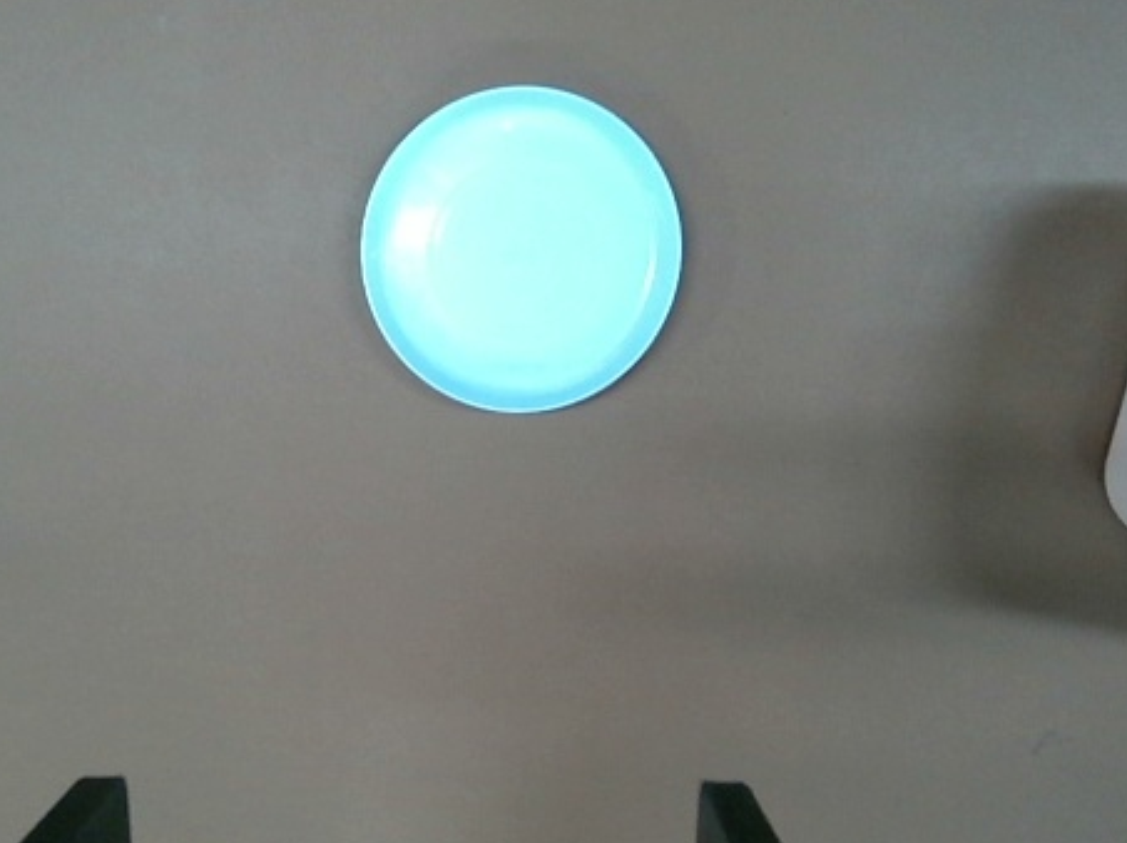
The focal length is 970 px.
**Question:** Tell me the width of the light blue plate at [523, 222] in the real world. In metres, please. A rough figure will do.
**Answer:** 0.18 m.

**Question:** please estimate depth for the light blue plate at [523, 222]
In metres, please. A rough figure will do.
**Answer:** 0.57 m.

